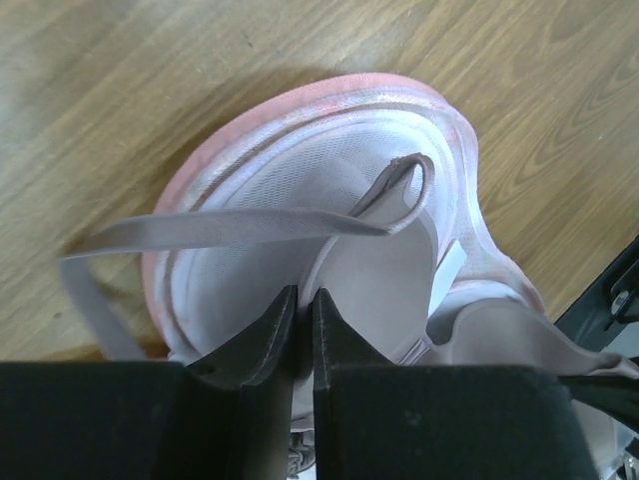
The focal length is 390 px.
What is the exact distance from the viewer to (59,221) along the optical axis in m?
0.147

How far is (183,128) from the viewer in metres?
0.155

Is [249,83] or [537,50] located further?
[537,50]

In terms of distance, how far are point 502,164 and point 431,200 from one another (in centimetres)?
8.0

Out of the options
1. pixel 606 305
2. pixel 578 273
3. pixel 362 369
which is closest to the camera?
pixel 362 369

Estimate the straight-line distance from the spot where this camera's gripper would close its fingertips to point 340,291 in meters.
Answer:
0.022

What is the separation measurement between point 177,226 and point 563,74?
0.252m

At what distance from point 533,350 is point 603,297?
212 millimetres

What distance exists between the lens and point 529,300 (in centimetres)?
28.6

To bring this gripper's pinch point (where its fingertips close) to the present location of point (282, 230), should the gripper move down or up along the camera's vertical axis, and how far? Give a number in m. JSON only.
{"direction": "up", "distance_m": 0.024}

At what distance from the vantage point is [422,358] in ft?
0.802

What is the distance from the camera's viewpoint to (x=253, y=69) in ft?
0.520

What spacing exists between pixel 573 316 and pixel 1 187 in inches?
17.90

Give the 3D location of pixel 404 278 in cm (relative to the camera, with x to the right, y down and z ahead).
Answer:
(4.2, 1.7, 19.8)

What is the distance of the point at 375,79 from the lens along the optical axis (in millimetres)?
153

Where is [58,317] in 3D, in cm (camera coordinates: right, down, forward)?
(-10.9, 3.0, 16.0)

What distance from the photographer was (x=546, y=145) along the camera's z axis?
265 mm

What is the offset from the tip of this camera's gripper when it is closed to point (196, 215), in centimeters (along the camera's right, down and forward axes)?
(-4.1, -3.0, -0.3)

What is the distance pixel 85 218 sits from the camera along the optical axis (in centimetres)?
15.1

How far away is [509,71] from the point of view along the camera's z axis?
223mm

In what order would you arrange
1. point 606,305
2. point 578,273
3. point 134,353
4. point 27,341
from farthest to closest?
1. point 606,305
2. point 578,273
3. point 134,353
4. point 27,341

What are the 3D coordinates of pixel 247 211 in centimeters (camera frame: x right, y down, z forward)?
(-2.9, -1.3, 15.1)

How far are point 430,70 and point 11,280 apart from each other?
20.8 cm

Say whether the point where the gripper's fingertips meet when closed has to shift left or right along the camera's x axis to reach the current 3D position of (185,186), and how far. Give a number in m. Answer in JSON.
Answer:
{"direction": "left", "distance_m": 0.043}

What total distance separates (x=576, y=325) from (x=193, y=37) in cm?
43.4

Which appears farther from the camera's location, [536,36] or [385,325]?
[536,36]

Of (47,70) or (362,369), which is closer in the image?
(362,369)
